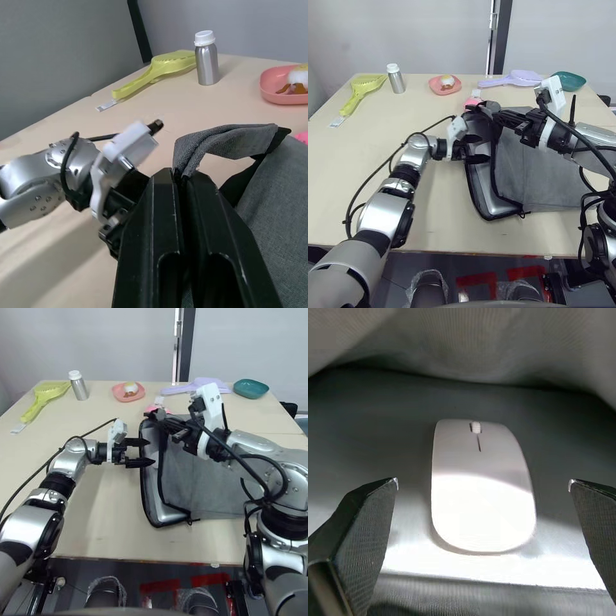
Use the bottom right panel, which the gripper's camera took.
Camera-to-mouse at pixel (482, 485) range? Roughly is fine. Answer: Its depth is about 14 cm.
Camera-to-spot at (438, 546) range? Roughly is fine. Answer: Its depth is about 12 cm.
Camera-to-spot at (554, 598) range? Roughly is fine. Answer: Its depth is about 11 cm.
